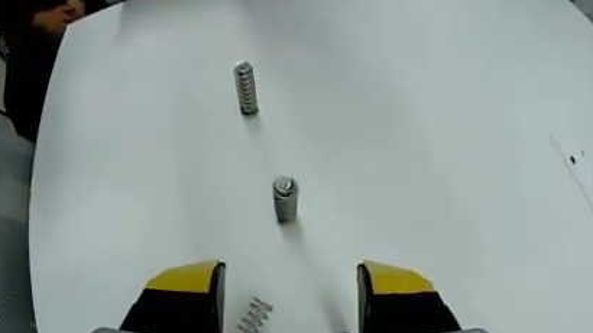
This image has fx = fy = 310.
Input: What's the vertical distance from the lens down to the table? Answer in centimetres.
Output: 22.3 centimetres
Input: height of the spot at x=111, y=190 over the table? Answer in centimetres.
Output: 0.0 centimetres
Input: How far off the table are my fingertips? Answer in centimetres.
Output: 8.5 centimetres
